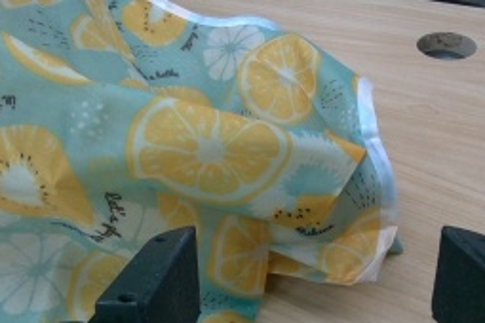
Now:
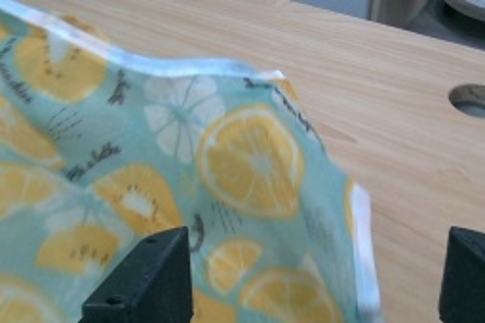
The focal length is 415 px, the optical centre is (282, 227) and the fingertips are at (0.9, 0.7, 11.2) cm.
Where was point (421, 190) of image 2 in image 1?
[393, 125]
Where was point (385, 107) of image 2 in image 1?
[357, 59]
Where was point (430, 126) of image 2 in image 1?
[400, 70]
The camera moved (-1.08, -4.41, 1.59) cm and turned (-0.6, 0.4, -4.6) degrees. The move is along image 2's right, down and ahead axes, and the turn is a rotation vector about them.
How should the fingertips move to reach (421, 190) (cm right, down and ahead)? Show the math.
Match in image 1: (393, 125)
Lens distortion: small
Corrected for the turn = (393, 125) rotated by (0.6, -0.4, 4.6) degrees = (398, 130)
Shift in y = 130 - 190 = -60 px
Pixels from centre = 130 - 227 = -97 px
Depth = (focal length · move down - pixels from centre · move ahead) / shift = (415 · (-4.41) - (-97) · 1.59) / (-60) = (-1830.15 - (-154.23)) / (-60) = -1675.92 / (-60) = 27.9 cm
Right of the camera = (x - centre x) · depth / focal length = (421 - 282) · 27.9 / 415 = 9.3 cm
Down from the camera = (y - centre y) · depth / focal length = (190 - 227) · 27.9 / 415 = -2.5 cm
Offset = (right, down, depth) - fingertips = (9.3, -2.5, 27.9) - (0.9, 0.7, 11.2) = (8.4, -3.2, 16.7) cm
Is that point where the fingertips would close? no
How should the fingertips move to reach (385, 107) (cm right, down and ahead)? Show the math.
Match in image 1: (357, 59)
Lens distortion: small
Corrected for the turn = (357, 59) rotated by (0.6, -0.4, 4.6) degrees = (368, 61)
Shift in y = 61 - 107 = -46 px
Pixels from centre = 61 - 227 = -166 px
Depth = (focal length · move down - pixels from centre · move ahead) / shift = (415 · (-4.41) - (-166) · 1.59) / (-46) = (-1830.15 - (-263.94)) / (-46) = -1566.21 / (-46) = 34.0 cm
Right of the camera = (x - centre x) · depth / focal length = (385 - 282) · 34.0 / 415 = 8.4 cm
Down from the camera = (y - centre y) · depth / focal length = (107 - 227) · 34.0 / 415 = -9.8 cm
Offset = (right, down, depth) - fingertips = (8.4, -9.8, 34.0) - (0.9, 0.7, 11.2) = (7.5, -10.5, 22.8) cm
Is that point where the fingertips would close? no
